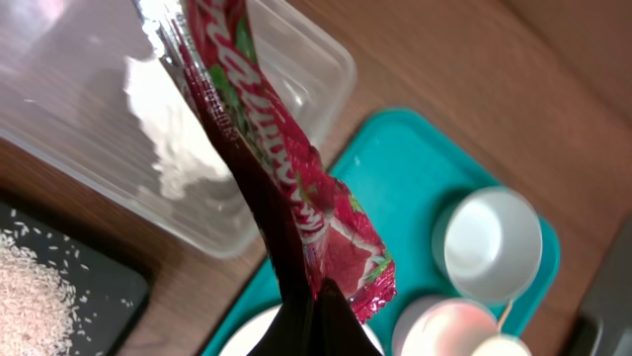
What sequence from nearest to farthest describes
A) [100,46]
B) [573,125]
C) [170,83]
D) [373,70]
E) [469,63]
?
[170,83]
[100,46]
[373,70]
[469,63]
[573,125]

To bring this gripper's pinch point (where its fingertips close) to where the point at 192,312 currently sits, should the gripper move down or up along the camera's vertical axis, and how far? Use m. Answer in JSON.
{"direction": "down", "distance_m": 0.102}

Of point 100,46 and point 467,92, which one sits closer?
point 100,46

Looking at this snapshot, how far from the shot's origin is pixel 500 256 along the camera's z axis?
0.376 metres

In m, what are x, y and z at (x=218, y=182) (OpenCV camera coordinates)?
(-0.097, 0.004, 0.318)

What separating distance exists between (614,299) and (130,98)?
584mm

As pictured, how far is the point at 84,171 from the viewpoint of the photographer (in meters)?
0.220

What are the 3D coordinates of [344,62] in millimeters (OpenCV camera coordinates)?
(21, -91, 251)

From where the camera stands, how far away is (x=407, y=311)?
0.354 meters

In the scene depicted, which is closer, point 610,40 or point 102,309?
point 102,309

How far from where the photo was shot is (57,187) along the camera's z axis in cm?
29.9

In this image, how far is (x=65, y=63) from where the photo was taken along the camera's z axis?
0.298m

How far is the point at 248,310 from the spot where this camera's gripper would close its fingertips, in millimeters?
262

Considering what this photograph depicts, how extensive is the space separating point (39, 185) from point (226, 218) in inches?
6.79

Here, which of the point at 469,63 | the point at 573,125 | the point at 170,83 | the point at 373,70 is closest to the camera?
the point at 170,83

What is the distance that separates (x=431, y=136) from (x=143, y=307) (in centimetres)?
35.3

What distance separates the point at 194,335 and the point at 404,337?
0.215m

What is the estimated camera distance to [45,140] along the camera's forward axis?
0.969 feet

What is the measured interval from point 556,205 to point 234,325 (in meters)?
0.422

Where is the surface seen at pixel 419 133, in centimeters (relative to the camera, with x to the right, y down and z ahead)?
(11.8, -5.1, 37.0)

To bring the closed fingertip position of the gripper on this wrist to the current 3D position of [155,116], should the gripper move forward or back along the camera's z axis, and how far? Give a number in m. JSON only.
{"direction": "forward", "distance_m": 0.180}

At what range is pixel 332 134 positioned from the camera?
35.3cm

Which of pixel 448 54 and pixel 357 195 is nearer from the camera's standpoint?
pixel 357 195

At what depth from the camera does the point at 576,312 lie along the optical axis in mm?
420

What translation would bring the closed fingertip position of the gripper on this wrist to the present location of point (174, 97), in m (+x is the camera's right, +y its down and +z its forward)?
(-0.121, -0.103, 0.178)

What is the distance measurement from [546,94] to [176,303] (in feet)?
1.659

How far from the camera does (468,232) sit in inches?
14.89
